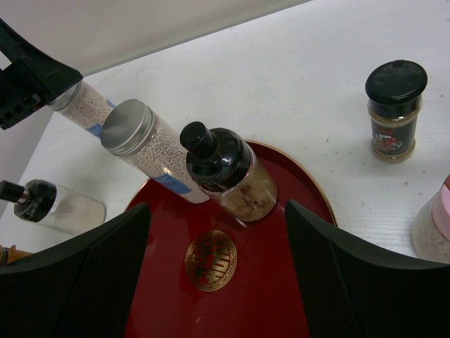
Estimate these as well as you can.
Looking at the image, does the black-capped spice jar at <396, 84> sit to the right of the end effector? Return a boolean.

True

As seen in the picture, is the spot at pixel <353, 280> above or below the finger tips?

Below.

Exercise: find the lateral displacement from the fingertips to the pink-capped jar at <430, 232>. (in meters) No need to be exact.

0.15 meters right.

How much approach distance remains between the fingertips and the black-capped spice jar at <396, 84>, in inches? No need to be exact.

4 inches.

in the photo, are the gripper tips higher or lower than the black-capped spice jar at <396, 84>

Lower.

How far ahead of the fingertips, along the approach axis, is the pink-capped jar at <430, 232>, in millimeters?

10 millimeters.

